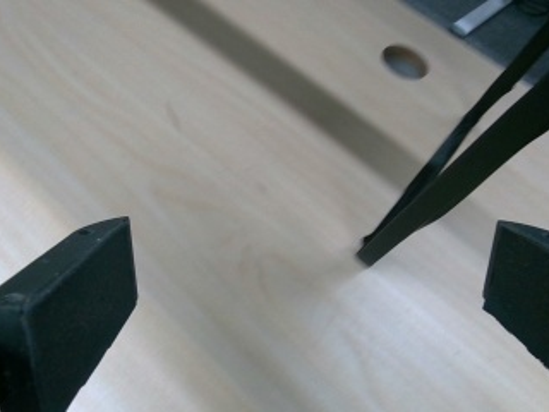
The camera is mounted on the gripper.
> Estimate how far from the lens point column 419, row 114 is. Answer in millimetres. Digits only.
341
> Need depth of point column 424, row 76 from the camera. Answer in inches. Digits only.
14.5
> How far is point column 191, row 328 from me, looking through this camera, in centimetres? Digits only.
22.2
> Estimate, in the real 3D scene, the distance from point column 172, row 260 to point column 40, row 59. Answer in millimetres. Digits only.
202
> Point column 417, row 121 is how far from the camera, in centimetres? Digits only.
33.6
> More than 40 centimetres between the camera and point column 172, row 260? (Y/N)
N
